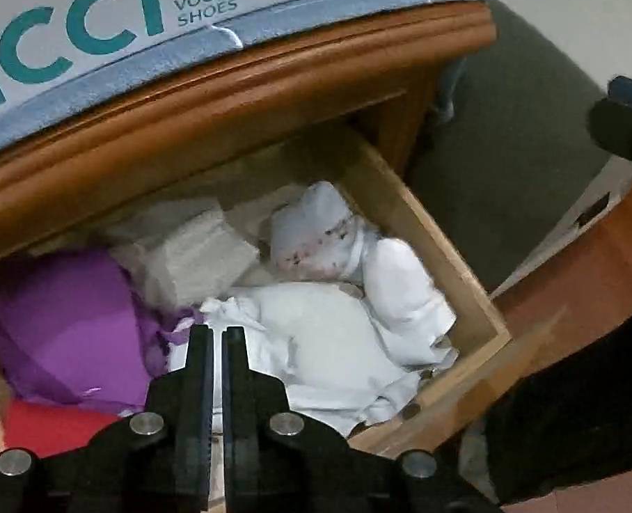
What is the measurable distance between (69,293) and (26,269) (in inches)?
1.79

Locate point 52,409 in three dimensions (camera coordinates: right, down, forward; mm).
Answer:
(-160, 101, 221)

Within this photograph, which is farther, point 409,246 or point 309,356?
point 409,246

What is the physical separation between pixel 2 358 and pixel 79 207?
14.4 centimetres

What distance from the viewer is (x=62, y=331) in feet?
0.81

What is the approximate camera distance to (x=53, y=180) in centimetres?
14.9

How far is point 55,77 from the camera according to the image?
15.1 cm

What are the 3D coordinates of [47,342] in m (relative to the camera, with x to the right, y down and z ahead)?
(-0.177, 0.062, 0.245)

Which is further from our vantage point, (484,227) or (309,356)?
(484,227)

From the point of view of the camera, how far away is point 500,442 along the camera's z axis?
43.0cm

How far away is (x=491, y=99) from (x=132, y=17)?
0.35m

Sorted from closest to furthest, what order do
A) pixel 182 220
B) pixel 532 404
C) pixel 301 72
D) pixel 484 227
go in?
pixel 301 72 → pixel 182 220 → pixel 532 404 → pixel 484 227

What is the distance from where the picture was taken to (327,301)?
318 millimetres

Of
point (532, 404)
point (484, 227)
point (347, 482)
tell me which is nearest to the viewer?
point (347, 482)

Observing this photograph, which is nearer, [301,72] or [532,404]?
[301,72]

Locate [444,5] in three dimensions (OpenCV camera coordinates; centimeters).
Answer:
(8.7, -14.9, 22.4)

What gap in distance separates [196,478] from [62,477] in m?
0.03

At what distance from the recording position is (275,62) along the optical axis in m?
0.18

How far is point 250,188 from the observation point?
0.41 metres

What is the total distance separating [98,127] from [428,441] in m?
0.21

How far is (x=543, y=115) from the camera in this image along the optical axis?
0.34m

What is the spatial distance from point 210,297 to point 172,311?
0.03 m

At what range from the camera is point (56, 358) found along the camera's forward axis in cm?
24.5
